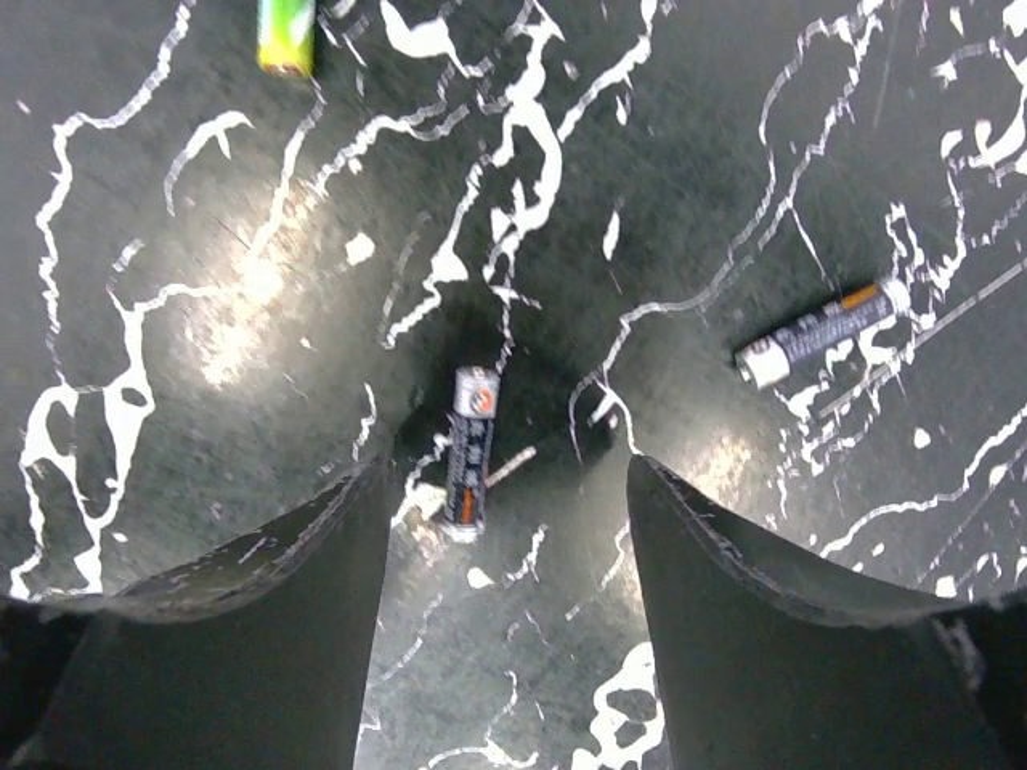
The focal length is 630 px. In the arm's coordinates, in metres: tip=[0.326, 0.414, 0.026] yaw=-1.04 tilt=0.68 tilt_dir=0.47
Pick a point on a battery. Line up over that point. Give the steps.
Battery: at (772, 356)
Spot straight below the gripper: (510, 458)
Gap right in the image ~ 0.063 m
Gap up in the image ~ 0.027 m
Image right, in the arm's axes = (cos(yaw), sin(yaw)) = (cos(-1.04), sin(-1.04)) = (0.506, -0.862)
Image up, in the arm's axes = (-sin(yaw), cos(yaw)) = (0.862, 0.506)
Move = gap right * image right + gap up * image up = 0.063 * (0.506, -0.862) + 0.027 * (0.862, 0.506) = (0.055, -0.041) m
New position = tip + move = (0.326, 0.414) + (0.055, -0.041) = (0.381, 0.373) m
Length of the move = sqrt(0.055**2 + (-0.041)**2) = 0.069 m
Lined up to begin with (within 0.02 m)? 0.069 >= 0.02, so no
